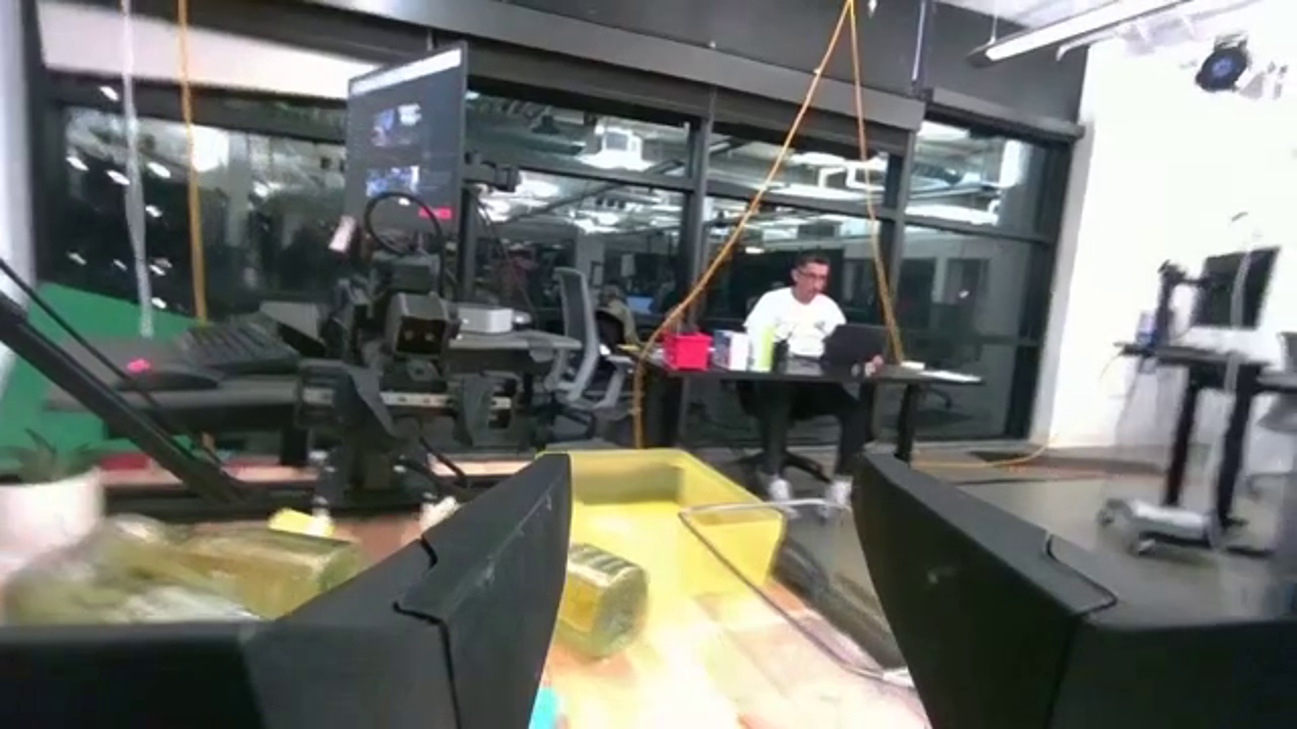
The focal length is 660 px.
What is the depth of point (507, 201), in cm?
348.8
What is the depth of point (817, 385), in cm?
325.2
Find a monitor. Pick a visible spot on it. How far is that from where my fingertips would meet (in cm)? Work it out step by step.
Where the fingertips would meet: pixel (724, 475), depth ≈ 10.9 cm
Monitor: pixel (1231, 282), depth ≈ 280.0 cm
Ahead = object depth - fingertip depth = 280.0 - 10.9 = 269.1 cm
Right of the fingertips ≈ 243.9 cm
Down from the fingertips ≈ -36.8 cm
Distance = √(ahead² + right² + down²) = √(269.1² + 243.9² + (-36.8)²) = 365.0 cm
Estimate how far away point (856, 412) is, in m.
3.349
